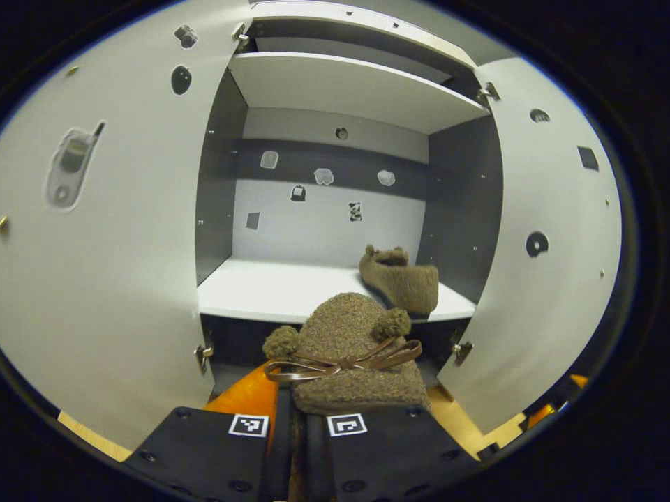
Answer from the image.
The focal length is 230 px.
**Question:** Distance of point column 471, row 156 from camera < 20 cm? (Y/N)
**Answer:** N.

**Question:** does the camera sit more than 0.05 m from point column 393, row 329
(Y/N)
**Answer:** Y.

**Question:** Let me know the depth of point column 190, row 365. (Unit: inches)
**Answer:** Estimated at 8.4 in.

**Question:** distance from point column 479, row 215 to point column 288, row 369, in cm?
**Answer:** Looks like 45.1 cm.

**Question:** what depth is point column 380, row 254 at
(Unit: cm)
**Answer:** 38.5 cm or so.

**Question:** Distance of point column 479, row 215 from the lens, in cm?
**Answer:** 37.9 cm or so.

